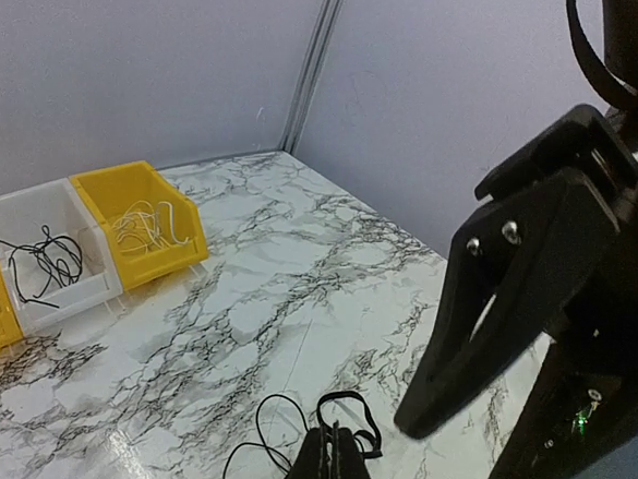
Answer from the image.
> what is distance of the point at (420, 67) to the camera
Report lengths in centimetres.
I'd estimate 64.6 cm.
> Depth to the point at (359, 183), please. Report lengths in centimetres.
81.5 cm, roughly.
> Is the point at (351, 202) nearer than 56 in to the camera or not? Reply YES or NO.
YES
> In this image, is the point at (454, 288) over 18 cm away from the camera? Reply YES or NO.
NO
